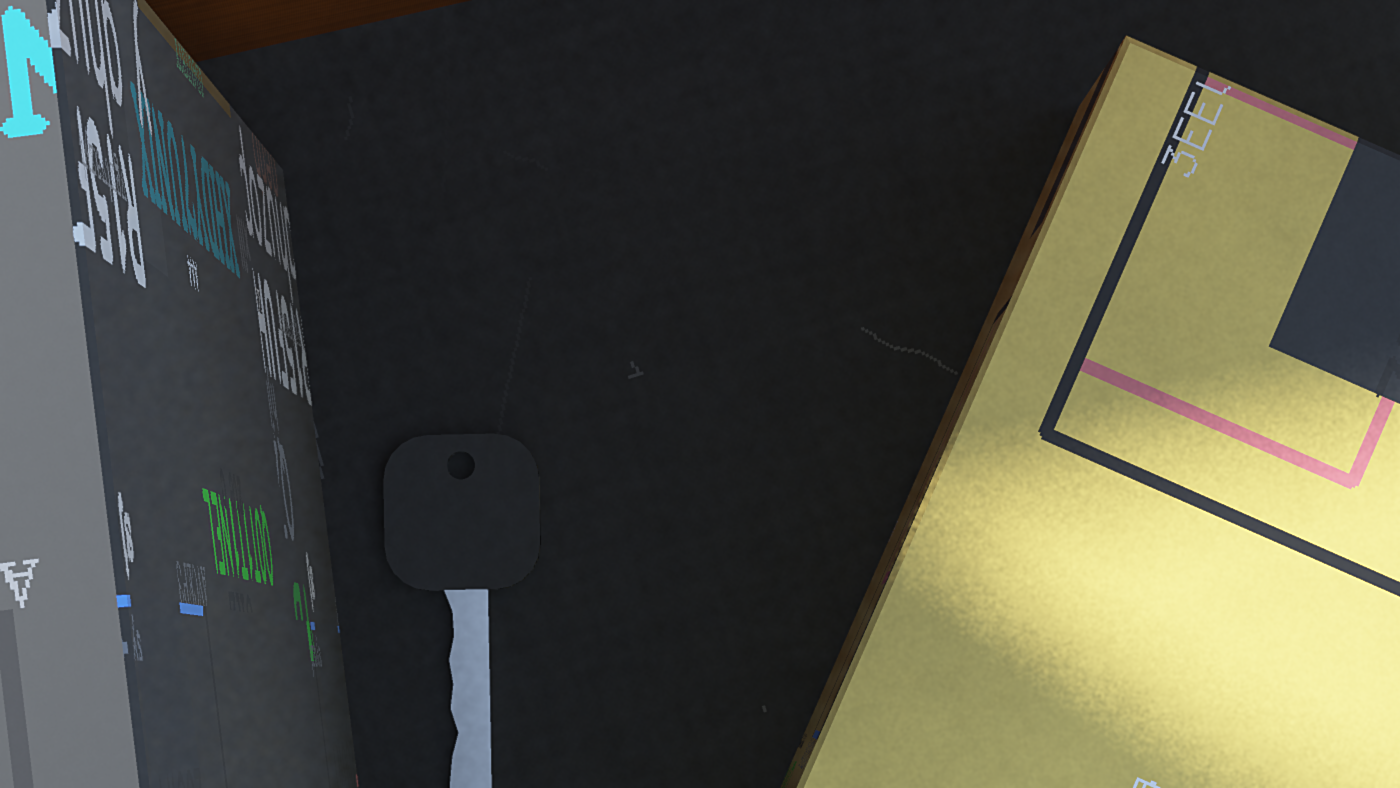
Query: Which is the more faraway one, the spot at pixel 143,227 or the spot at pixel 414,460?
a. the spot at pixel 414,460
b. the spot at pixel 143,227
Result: a
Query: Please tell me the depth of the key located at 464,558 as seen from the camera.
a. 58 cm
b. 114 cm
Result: a
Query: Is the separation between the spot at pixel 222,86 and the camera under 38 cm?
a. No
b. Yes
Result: a
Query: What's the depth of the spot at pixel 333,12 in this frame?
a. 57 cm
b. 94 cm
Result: a
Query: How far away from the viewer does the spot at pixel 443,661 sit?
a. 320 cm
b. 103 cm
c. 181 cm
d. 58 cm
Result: d
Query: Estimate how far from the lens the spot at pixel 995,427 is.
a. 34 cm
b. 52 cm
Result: b
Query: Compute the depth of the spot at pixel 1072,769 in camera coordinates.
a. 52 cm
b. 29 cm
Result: a
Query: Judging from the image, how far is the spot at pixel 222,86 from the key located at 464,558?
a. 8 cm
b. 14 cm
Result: a
